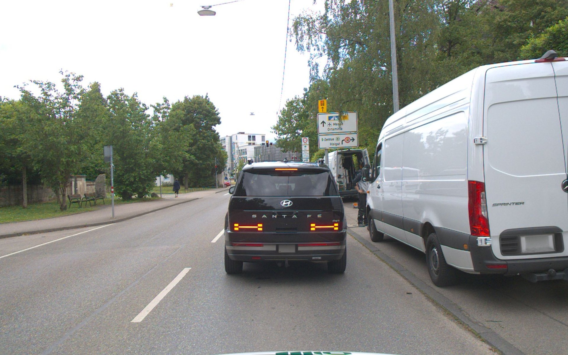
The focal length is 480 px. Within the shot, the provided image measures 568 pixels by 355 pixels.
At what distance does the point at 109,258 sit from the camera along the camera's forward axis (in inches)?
370

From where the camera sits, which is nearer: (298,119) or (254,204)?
(254,204)

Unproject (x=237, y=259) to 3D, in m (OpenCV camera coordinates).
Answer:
(-0.71, 1.14, 6.72)

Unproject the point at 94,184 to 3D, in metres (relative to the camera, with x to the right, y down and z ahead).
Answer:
(-18.85, 0.92, 46.47)

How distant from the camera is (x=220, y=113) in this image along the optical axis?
201ft

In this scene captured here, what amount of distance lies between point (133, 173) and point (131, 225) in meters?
17.0

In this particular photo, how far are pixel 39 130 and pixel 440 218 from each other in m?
20.5

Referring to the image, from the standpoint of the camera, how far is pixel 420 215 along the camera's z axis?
715 cm

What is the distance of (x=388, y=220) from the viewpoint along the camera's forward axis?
30.2 feet

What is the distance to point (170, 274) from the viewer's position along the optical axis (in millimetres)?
7366

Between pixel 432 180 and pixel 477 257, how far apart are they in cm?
157

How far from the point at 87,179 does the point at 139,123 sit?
60.6ft

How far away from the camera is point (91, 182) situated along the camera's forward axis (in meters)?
45.4

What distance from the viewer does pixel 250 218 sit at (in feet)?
21.5

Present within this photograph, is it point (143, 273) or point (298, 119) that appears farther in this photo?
point (298, 119)

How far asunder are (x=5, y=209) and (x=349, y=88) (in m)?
19.3

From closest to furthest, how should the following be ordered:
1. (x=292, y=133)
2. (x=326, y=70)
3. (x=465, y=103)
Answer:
1. (x=465, y=103)
2. (x=326, y=70)
3. (x=292, y=133)

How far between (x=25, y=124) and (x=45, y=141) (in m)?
1.27

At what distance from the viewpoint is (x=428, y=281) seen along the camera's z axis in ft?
22.2

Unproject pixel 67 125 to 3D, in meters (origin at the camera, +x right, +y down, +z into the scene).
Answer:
(-10.34, -2.18, 22.38)

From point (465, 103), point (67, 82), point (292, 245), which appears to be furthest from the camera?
point (67, 82)

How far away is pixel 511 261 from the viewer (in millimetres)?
4985

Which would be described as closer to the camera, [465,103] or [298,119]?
[465,103]
